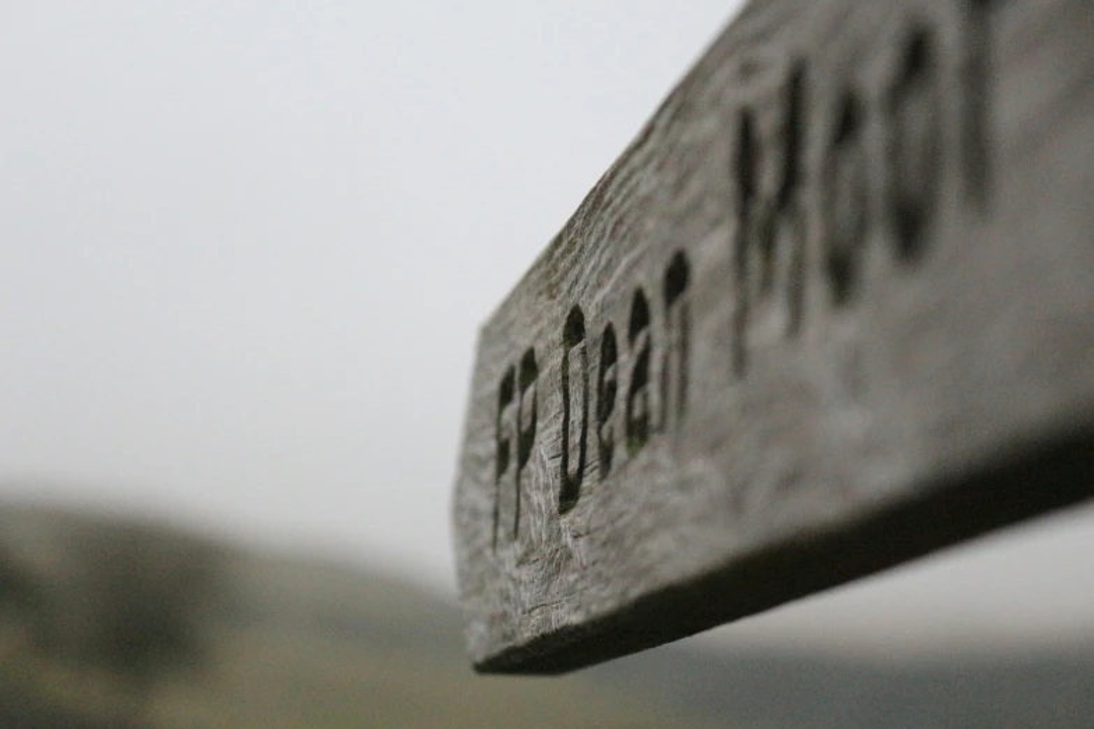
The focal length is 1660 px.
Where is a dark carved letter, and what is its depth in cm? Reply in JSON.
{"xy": [915, 145], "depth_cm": 28.4}
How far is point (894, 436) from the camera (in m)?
0.281
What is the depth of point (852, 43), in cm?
30.0
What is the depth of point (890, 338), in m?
0.284
